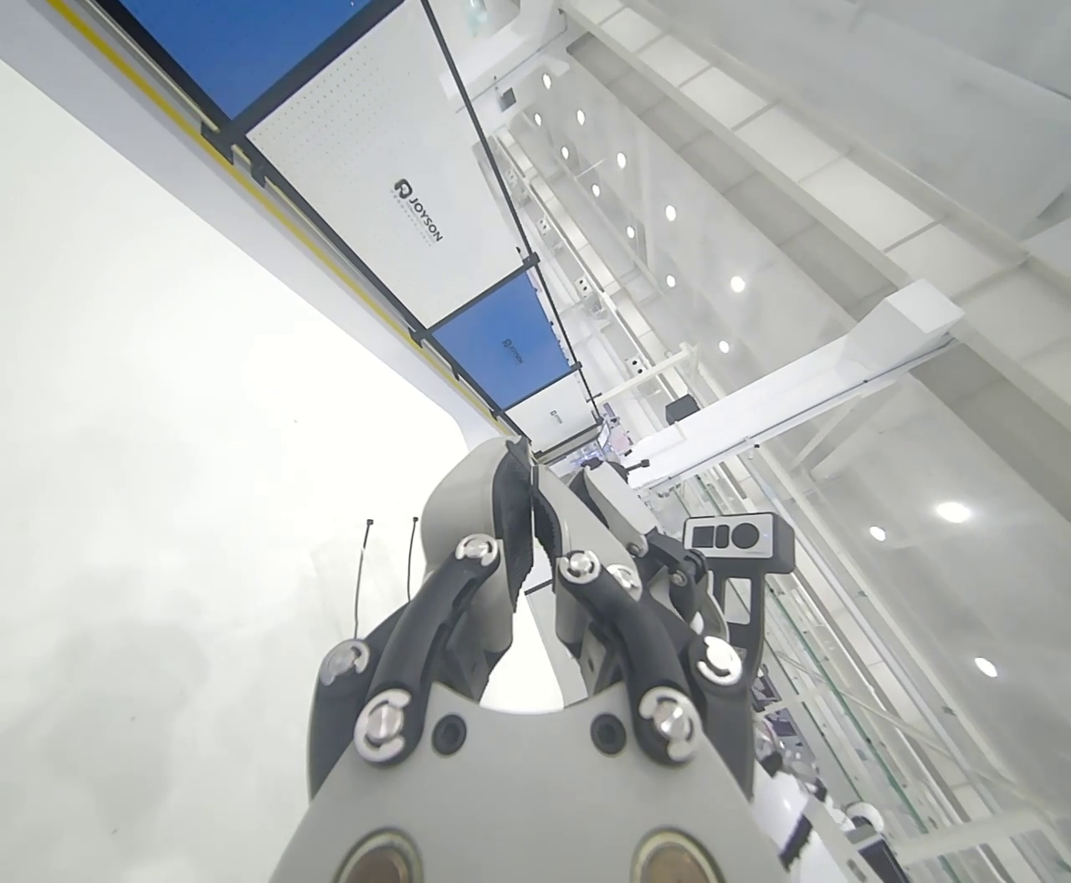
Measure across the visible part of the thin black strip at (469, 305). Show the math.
Real size ~ 92.9 cm
Edges: (432, 332), (537, 256)
Size in the image = sqrt((537 - 432)**2 + (332 - 256)**2) = 130 px
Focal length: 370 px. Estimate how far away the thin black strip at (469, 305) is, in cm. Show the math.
Depth = focal length * real size / size in the image = 370 * 92.9 / 130 = 264.4 cm
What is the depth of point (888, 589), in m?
3.728
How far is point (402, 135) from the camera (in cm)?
182.2
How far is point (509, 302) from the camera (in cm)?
275.8
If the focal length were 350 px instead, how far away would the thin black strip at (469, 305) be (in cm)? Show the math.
Depth = focal length * real size / size in the image = 350 * 92.9 / 130 = 250.1 cm
